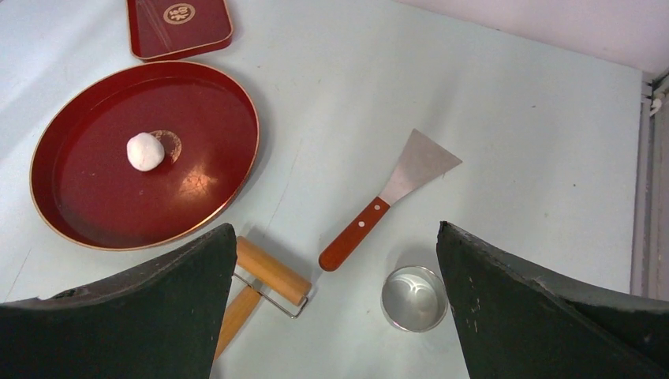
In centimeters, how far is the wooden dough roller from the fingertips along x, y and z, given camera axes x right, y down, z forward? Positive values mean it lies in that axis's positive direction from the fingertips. (-6.0, 8.0, 22.3)
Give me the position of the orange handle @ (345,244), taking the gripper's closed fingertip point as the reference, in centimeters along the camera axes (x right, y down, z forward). (1.0, 4.6, 25.1)
